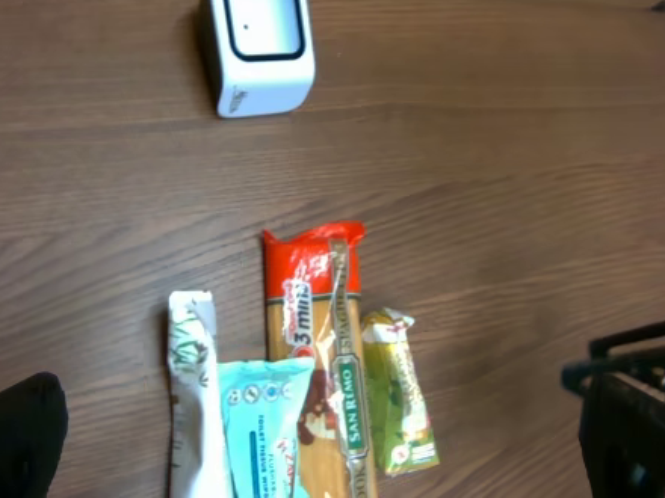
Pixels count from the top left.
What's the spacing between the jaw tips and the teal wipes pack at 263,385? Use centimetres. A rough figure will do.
Around 30 centimetres, I'd say.
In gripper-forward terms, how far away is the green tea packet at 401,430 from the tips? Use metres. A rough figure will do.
0.22 metres or so.
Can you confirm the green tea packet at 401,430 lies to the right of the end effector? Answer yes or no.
Yes
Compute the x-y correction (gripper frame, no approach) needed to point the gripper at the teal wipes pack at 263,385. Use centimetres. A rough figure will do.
The sideways and vertical offset from the gripper's axis to the teal wipes pack at 263,385 is 4 centimetres to the left and 21 centimetres down.
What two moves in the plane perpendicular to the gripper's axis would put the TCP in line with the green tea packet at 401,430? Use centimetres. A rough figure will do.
Move 7 centimetres to the right and 26 centimetres down.
